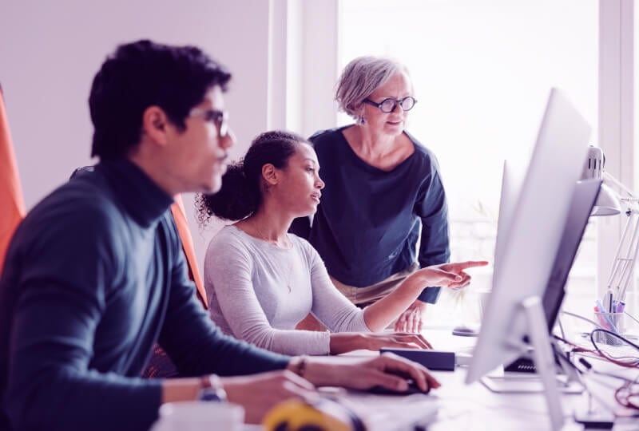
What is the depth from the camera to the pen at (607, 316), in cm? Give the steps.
Opposite edges: (594, 310), (618, 329)
Actual size across the view ≈ 9.0 cm
Apparent size = sqrt((618 - 594)^2 + (329 - 310)^2) = 31 px
Focal length ≈ 670 px
Distance from the camera = focal length * actual size / apparent size = 670 * 9.0 / 31 = 194.5 cm
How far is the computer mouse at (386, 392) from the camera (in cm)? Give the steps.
Opposite edges: (368, 390), (427, 393)
Actual size across the view ≈ 10.2 cm
Apparent size = sqrt((427 - 368)^2 + (393 - 390)^2) = 59 px
Distance from the camera = focal length * actual size / apparent size = 670 * 10.2 / 59 = 115.8 cm
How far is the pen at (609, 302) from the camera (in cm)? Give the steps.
Opposite edges: (610, 287), (606, 312)
Actual size across the view ≈ 7.5 cm
Apparent size = sqrt((610 - 606)^2 + (312 - 287)^2) = 25 px
Distance from the camera = focal length * actual size / apparent size = 670 * 7.5 / 25 = 201.0 cm
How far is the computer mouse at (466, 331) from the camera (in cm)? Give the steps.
Opposite edges: (452, 331), (478, 332)
Actual size across the view ≈ 8.1 cm
Apparent size = sqrt((478 - 452)^2 + (332 - 331)^2) = 26 px
Distance from the camera = focal length * actual size / apparent size = 670 * 8.1 / 26 = 208.7 cm
